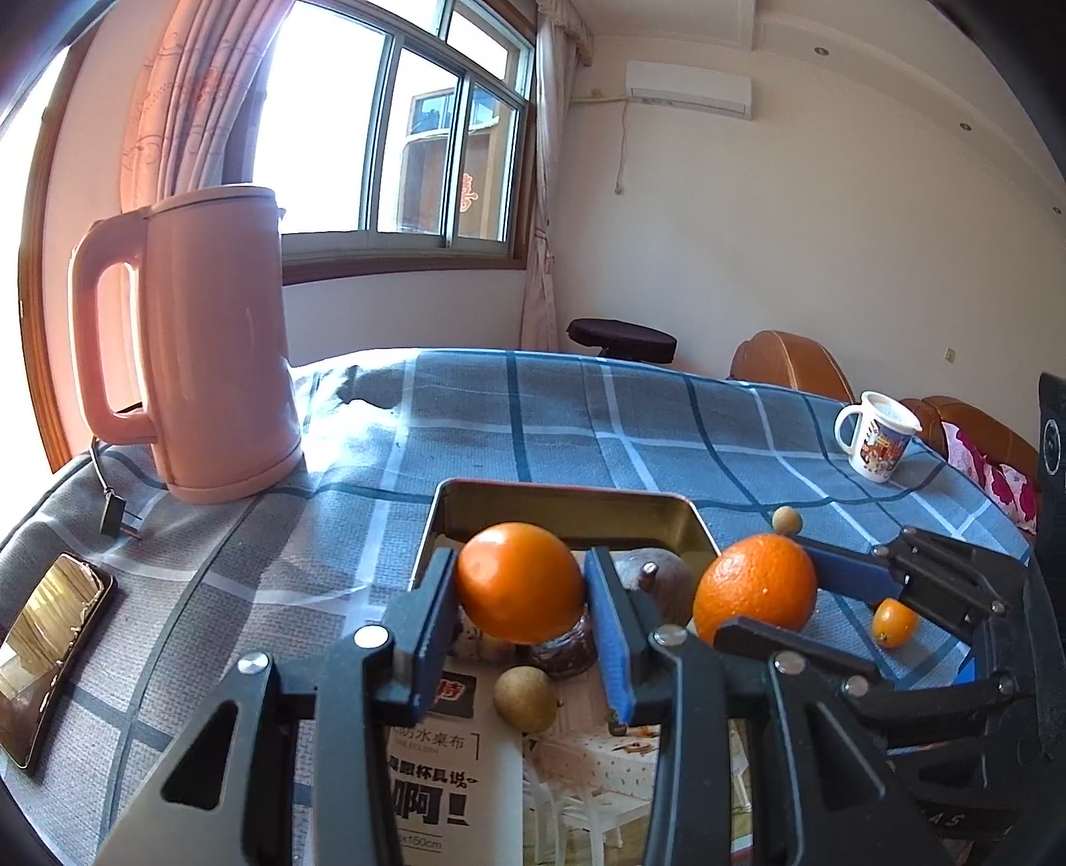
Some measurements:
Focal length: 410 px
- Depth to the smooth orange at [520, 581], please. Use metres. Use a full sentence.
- The distance between the lens and the smooth orange at [520, 581] is 0.102 metres.
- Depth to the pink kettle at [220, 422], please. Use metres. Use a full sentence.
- The distance between the lens and the pink kettle at [220, 422] is 0.237 metres.
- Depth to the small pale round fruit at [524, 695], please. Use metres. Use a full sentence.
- The distance between the lens and the small pale round fruit at [524, 695] is 0.142 metres.
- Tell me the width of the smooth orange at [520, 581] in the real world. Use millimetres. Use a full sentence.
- The span of the smooth orange at [520, 581] from edge to edge is 33 millimetres.
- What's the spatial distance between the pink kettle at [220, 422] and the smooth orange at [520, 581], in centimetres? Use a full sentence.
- The distance of the pink kettle at [220, 422] from the smooth orange at [520, 581] is about 26.3 centimetres.
